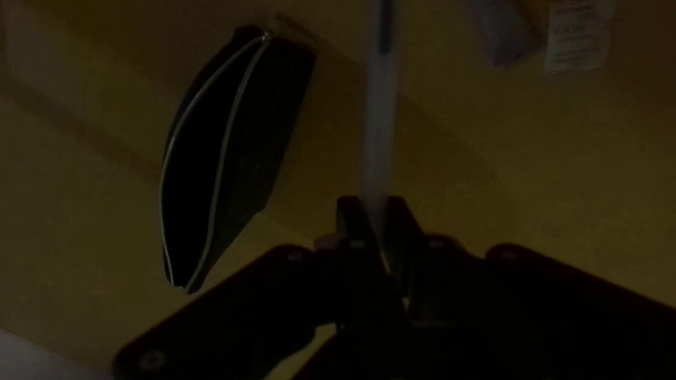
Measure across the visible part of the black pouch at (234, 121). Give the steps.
True span: about 16.2 cm
Edges: (176, 285), (266, 32)
Apparent span = sqrt((266 - 176)^2 + (285 - 32)^2) = 269 px
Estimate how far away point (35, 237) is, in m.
0.567
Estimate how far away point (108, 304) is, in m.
0.641
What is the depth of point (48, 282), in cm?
63.8
